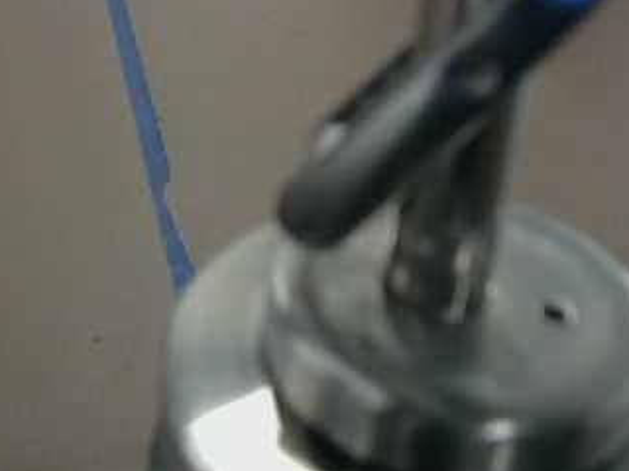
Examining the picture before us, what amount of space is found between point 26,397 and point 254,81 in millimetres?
204

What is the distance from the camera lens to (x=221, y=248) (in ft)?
1.119

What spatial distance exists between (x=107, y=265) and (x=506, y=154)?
223 mm

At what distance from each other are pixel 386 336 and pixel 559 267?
0.033m

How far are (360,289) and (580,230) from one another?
0.247 m

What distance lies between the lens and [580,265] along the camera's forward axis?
5.81 inches

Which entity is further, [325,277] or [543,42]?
[325,277]

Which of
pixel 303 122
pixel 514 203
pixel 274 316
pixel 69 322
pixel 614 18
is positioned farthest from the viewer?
pixel 614 18

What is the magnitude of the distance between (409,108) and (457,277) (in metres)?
0.029

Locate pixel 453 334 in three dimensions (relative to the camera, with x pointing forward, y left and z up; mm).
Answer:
(135, -20, -14)

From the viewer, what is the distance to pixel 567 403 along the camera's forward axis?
0.129 m

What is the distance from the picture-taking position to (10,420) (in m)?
0.276

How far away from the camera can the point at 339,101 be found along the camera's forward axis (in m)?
0.425

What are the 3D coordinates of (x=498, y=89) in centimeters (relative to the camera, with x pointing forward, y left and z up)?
(12.0, -2.4, 1.9)

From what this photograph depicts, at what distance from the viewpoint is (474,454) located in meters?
0.126

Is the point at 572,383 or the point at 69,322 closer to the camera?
the point at 572,383

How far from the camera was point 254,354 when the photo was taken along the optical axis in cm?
14.0

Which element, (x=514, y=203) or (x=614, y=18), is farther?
(x=614, y=18)

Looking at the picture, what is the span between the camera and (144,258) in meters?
0.334

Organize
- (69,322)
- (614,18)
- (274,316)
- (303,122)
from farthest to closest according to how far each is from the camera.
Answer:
(614,18)
(303,122)
(69,322)
(274,316)

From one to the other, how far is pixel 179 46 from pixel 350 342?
0.348 m

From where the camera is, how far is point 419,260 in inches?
5.34

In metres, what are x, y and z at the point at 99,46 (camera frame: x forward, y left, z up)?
(0.448, 0.108, 0.095)
